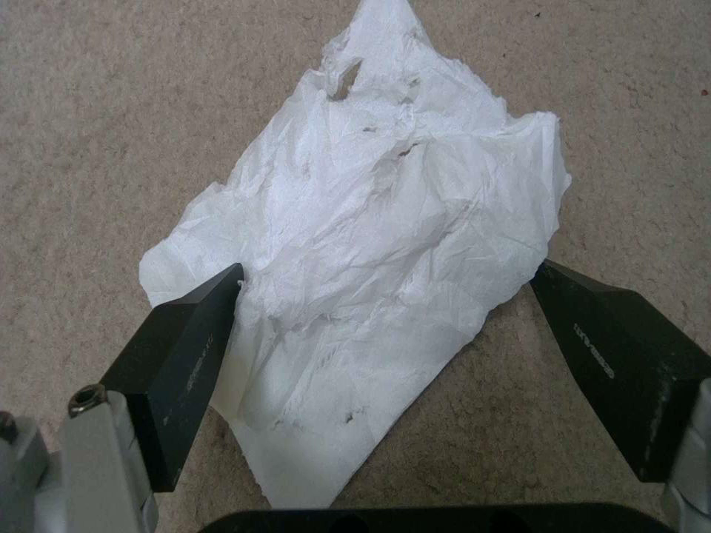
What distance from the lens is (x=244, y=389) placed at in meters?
0.112

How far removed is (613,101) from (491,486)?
13.1 cm

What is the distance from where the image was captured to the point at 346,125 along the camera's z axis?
12.0cm

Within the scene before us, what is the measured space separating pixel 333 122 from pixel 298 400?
0.069 metres

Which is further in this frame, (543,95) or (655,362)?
(543,95)

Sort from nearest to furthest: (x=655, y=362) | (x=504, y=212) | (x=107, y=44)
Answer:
1. (x=655, y=362)
2. (x=504, y=212)
3. (x=107, y=44)

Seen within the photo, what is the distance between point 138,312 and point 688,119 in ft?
0.755

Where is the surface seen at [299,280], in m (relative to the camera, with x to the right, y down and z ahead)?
(-0.017, 0.003, 0.108)

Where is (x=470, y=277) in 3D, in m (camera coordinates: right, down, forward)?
(0.034, 0.003, 0.108)

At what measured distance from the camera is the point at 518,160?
107 mm

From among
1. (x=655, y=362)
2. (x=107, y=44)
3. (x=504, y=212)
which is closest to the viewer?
(x=655, y=362)

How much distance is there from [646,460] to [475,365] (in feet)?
0.182

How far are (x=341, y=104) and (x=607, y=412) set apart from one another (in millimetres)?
105

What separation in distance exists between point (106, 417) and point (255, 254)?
0.056 meters

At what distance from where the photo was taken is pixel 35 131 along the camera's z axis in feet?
0.451

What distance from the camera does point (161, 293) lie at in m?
0.117

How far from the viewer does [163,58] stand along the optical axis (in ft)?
0.482

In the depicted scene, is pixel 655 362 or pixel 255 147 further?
pixel 255 147

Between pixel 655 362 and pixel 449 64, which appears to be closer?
pixel 655 362

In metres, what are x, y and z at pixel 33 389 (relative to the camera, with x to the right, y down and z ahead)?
(-0.111, 0.031, 0.122)

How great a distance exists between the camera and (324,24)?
15.7cm

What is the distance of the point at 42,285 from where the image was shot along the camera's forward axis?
0.129 meters

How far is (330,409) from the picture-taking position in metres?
0.110
